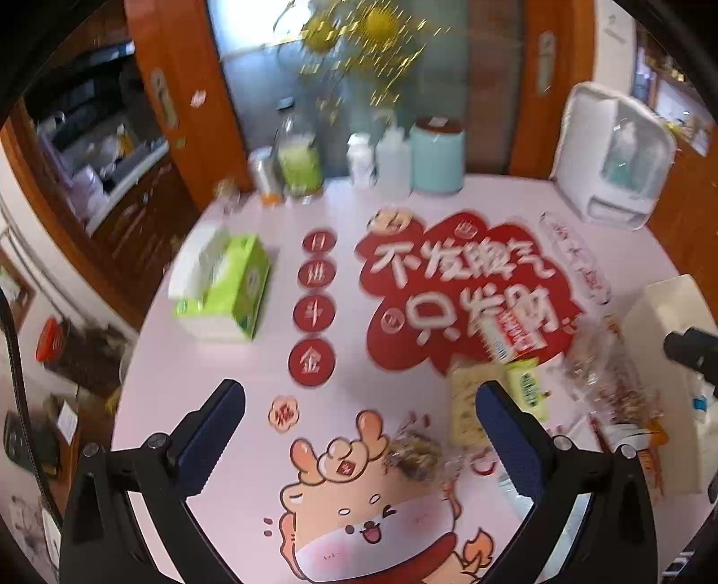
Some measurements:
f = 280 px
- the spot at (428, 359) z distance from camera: 29.6 centimetres.
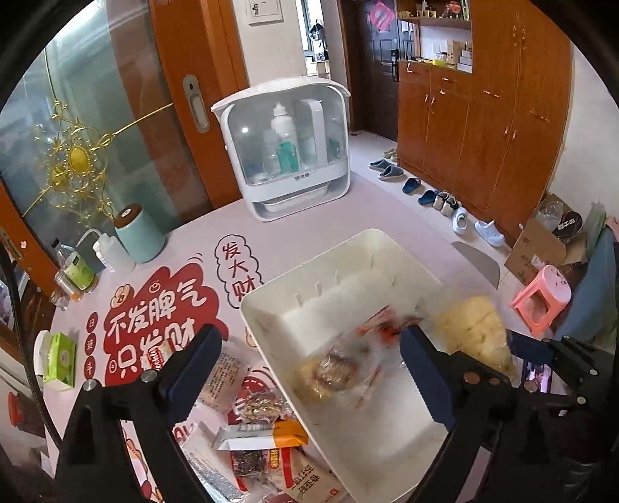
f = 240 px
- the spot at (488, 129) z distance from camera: 103.8 centimetres.
